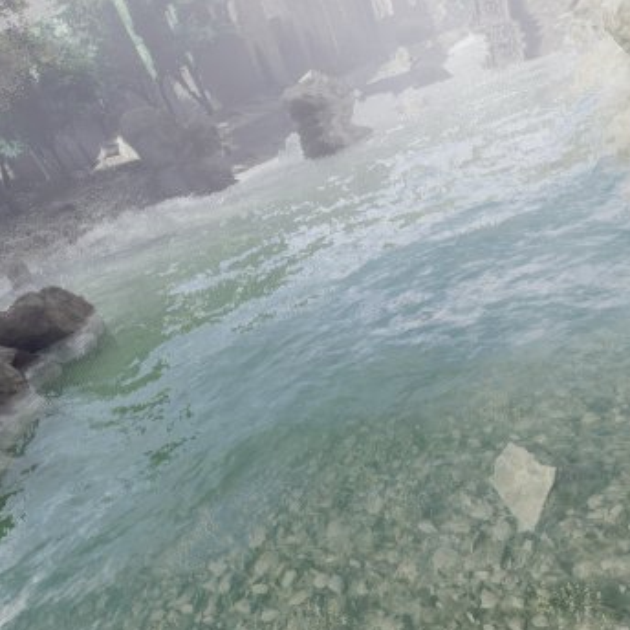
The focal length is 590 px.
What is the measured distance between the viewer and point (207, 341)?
11.3 m

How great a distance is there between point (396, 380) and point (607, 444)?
9.49ft

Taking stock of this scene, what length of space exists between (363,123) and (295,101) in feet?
13.5

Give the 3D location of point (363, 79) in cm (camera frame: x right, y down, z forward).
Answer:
(505, -2273, 6006)

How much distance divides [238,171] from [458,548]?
1131 inches

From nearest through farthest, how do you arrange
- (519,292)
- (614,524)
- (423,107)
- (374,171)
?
1. (614,524)
2. (519,292)
3. (374,171)
4. (423,107)

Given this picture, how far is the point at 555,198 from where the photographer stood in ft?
39.1

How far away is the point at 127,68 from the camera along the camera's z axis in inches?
1742

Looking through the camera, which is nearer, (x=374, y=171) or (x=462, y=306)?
(x=462, y=306)

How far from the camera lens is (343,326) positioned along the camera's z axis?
9699 mm

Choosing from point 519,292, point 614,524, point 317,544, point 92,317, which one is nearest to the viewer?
point 614,524

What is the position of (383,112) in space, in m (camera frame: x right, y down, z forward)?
(3.74, -10.44, 31.82)

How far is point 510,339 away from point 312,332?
12.3ft

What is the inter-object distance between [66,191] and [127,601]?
3257 cm

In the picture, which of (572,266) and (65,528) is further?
(572,266)

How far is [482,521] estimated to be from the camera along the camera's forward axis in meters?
4.54

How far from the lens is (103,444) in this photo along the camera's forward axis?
29.7 ft

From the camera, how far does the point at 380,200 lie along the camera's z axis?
55.4ft

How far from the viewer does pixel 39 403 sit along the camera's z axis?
861 centimetres

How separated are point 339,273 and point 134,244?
35.1ft

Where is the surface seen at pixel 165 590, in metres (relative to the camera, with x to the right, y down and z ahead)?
(-1.42, 2.66, 5.51)

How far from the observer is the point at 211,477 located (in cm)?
692

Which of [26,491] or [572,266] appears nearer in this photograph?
[26,491]
